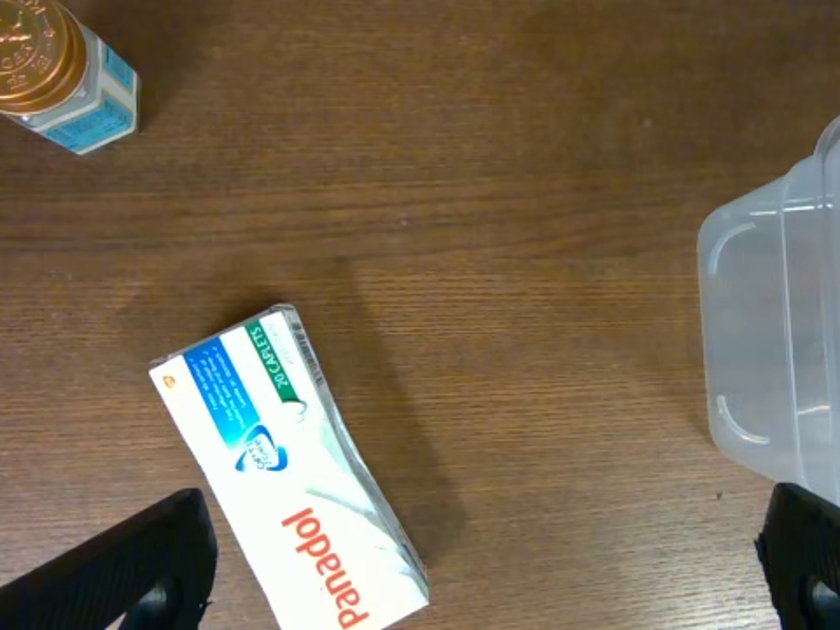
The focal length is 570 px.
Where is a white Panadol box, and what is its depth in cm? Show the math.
Location: (240, 384)
Edges: (228, 515), (356, 451)
Span in pixels = √((356 - 228)² + (515 - 451)²) = 143 px
Actual span ≈ 4.7 cm
Depth = focal length · actual span / span in pixels = 570 · 4.7 / 143 = 18.7 cm
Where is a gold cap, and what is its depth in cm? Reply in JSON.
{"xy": [11, 46], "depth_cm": 17.0}
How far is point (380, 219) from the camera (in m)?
0.23
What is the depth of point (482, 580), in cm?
23.6
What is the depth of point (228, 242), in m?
0.23
